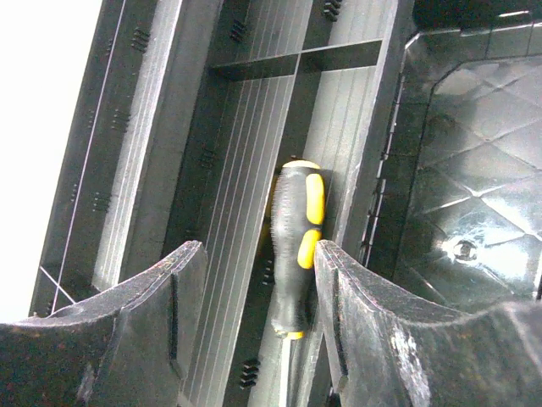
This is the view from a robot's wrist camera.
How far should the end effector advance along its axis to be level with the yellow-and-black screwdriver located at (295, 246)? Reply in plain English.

The gripper's remaining advance to be level with the yellow-and-black screwdriver located at (295, 246) is 0.022 m.

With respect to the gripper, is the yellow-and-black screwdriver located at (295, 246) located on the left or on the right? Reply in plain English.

Compared with the jaws, the yellow-and-black screwdriver located at (295, 246) is off to the right.

